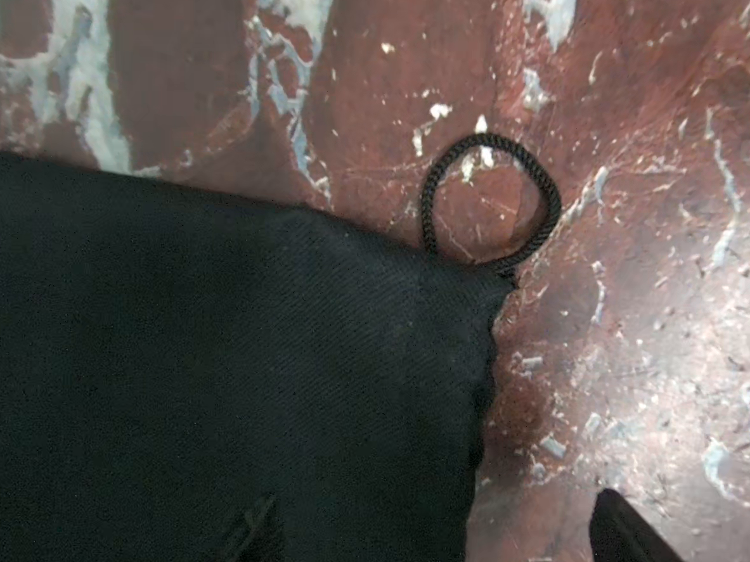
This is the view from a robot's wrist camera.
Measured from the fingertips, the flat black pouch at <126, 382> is 10.2 centimeters away.
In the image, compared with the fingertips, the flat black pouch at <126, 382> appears higher.
